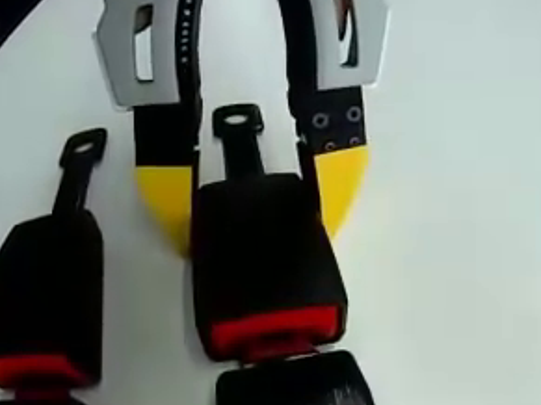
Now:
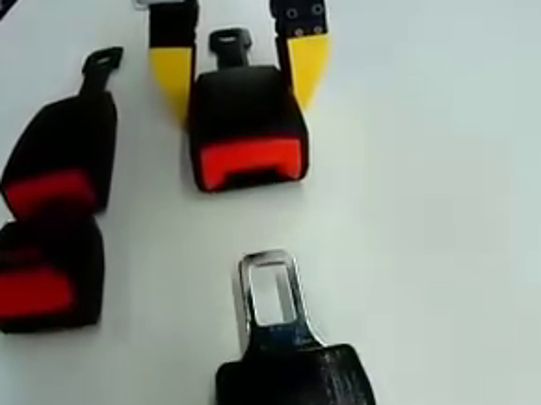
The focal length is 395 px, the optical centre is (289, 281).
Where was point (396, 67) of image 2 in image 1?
[431, 155]
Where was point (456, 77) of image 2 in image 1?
[496, 162]
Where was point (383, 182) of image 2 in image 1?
[429, 332]
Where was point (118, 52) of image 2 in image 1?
[101, 137]
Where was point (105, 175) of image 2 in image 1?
[93, 339]
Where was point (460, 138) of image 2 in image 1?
[508, 253]
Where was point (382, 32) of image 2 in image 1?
[409, 103]
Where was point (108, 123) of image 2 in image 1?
[93, 254]
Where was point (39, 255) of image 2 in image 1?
out of view
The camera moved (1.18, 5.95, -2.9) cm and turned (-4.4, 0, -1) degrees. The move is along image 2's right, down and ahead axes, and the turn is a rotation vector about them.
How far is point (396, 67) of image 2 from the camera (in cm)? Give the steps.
In image 1: (431, 155)
Lens distortion: too large to triangulate
Estimated depth ≈ 24.2 cm
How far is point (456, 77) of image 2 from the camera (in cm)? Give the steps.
In image 1: (496, 162)
Lens distortion: too large to triangulate
Estimated depth ≈ 24.6 cm
